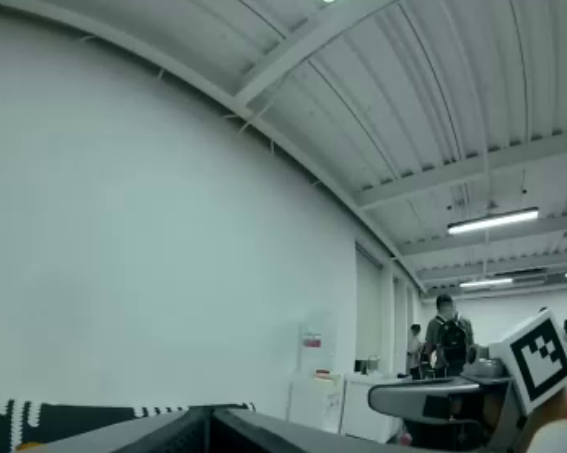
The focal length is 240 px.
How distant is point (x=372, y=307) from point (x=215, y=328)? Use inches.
119.3 inches or so.
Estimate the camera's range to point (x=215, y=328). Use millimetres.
About 1280 millimetres.
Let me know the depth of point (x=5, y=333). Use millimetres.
481 millimetres or so.
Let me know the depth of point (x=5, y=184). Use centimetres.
64.8 centimetres or so.
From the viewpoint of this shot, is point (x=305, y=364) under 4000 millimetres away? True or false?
True
